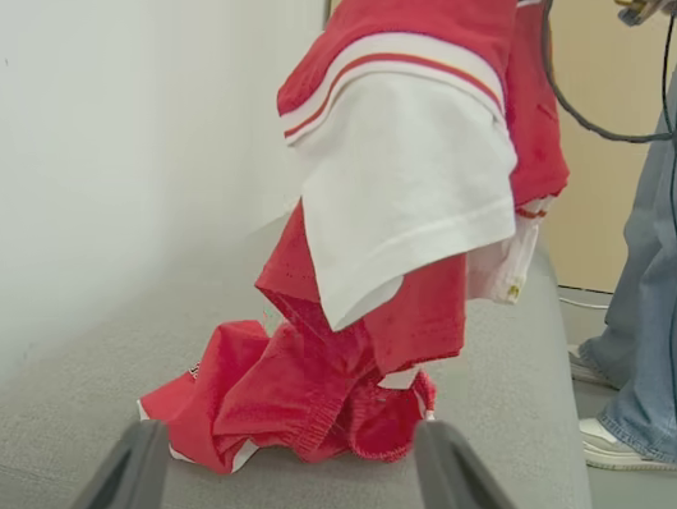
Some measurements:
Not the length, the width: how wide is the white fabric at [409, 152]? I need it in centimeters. Probably around 10.0 cm.
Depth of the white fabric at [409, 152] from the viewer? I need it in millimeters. 270 mm.
